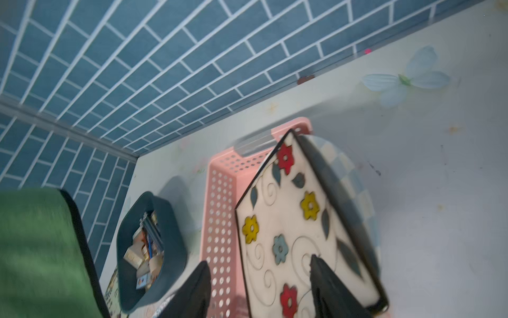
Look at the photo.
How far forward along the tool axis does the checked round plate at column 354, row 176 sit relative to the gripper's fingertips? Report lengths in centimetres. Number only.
9.8
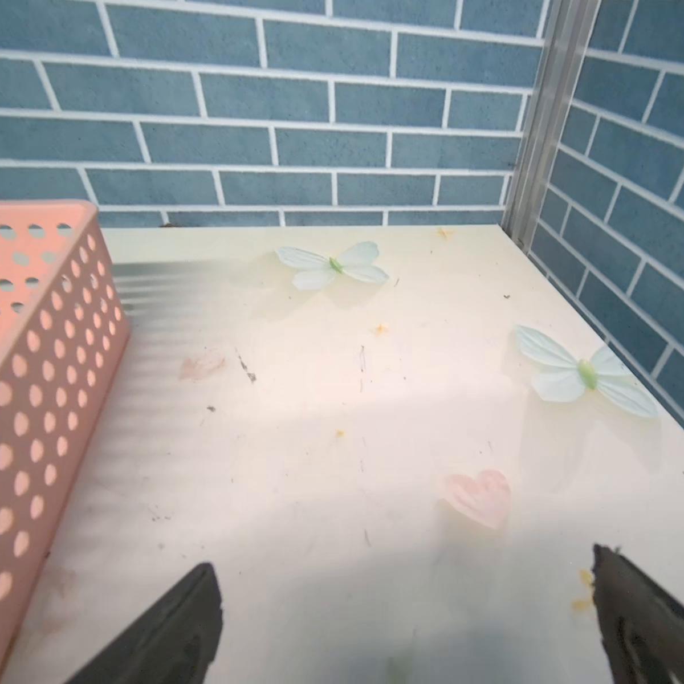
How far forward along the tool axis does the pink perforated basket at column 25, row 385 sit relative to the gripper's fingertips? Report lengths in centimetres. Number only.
7.3
